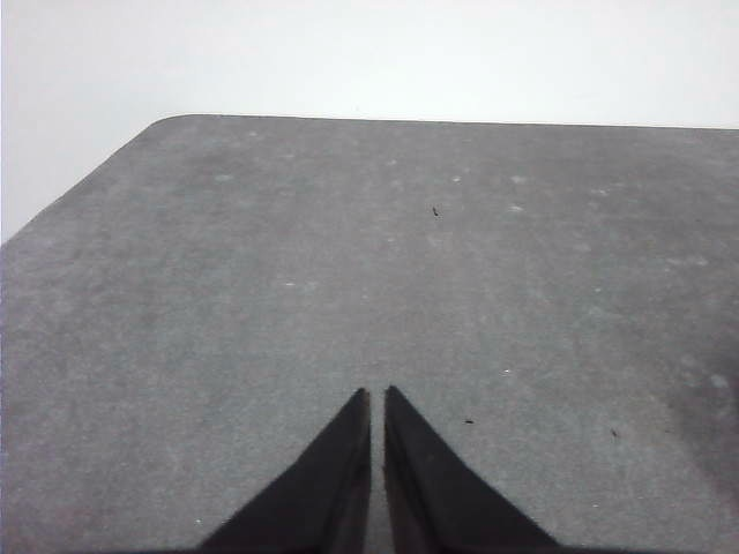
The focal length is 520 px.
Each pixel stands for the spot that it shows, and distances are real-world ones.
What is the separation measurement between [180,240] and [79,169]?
434mm

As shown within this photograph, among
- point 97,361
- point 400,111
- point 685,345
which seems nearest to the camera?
point 97,361

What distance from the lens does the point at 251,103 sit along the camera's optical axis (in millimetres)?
701

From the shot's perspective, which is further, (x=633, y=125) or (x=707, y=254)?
(x=633, y=125)

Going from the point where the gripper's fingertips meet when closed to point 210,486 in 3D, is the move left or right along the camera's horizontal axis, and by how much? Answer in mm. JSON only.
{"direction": "left", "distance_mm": 76}

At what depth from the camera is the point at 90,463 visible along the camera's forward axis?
244 mm

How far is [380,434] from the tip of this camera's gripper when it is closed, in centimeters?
14.9

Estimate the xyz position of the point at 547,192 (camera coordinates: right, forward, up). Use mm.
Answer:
(170, 527, 86)

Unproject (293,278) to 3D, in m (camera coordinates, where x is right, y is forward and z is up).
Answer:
(-0.061, 0.381, -0.001)

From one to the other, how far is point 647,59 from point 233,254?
1.944ft

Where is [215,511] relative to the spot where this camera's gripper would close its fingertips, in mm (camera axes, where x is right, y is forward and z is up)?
(-71, 102, -71)

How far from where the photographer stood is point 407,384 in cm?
29.2

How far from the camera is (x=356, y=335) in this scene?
0.328 m

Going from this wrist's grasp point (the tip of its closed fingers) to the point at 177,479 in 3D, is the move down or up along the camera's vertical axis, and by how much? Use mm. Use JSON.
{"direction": "down", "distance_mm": 62}

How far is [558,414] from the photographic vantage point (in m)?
0.277

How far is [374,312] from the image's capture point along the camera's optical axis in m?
0.350

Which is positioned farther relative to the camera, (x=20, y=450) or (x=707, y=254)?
(x=707, y=254)

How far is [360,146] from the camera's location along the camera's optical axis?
0.629 m

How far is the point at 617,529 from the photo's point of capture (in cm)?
22.4

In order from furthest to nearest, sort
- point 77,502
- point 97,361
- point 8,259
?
1. point 8,259
2. point 97,361
3. point 77,502

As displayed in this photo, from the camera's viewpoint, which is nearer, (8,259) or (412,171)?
(8,259)

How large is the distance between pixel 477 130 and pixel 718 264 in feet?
1.173

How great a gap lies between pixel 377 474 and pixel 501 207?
31.9 centimetres

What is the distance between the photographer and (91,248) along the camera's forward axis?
40.9cm

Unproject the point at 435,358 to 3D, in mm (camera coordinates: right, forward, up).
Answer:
(34, 312, -48)

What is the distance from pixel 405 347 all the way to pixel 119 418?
0.159m

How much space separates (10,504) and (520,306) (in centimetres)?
29.9
